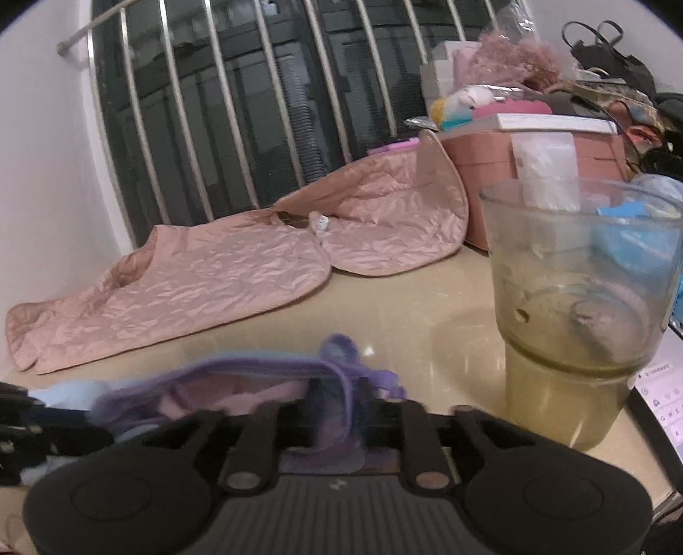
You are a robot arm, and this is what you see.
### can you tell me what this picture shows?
a gripper is in front of a shiny beige surface with bunched-up purple-trimmed fabric, a pink quilted cloth item, a clear cup of liquid and a pile of clutter on the right, with metal bars over a dark window behind.

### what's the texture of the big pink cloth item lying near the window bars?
quilted and puckered

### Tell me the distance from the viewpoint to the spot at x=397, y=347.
22.1 cm.

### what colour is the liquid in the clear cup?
it's a murky yellowish colour.

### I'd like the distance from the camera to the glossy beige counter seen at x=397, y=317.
25.7 cm.

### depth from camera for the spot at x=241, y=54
74.2 cm.

